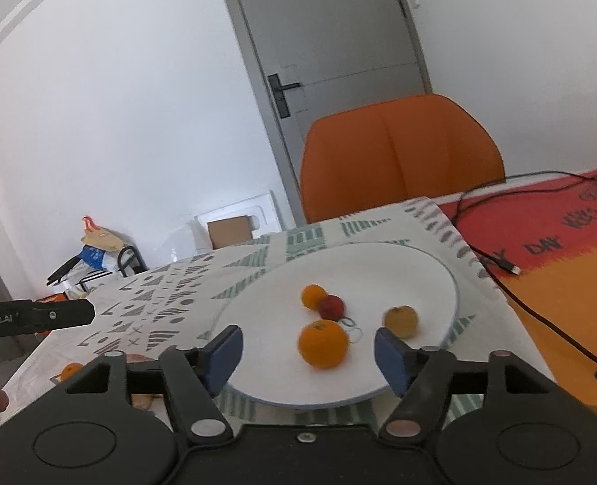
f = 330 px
Q1. From where this photo was taken, how far away is point (290, 34)? Roughly is fine.
A1. About 142 centimeters

Q2. Distance of point (224, 339) from the lens? Roughly is fine.
A2. About 12 centimeters

Q3. Point (281, 315) is how far from the camera? Roughly is fine.
A3. About 31 centimeters

Q4. Depth to point (552, 349), please. Roughly is fine.
A4. About 18 centimeters

Q5. Estimate the camera's range to point (190, 244). Roughly is fine.
A5. About 167 centimeters

Q6. Compute the norm of the vector from point (190, 244) to point (290, 34). Roughly is fine.
A6. About 119 centimeters

Q7. point (401, 301) further from lens than point (348, 362)
A7. Yes

Q8. Please compute the straight-line distance between point (348, 362) and point (224, 339). Roughly is fine.
A8. About 15 centimeters

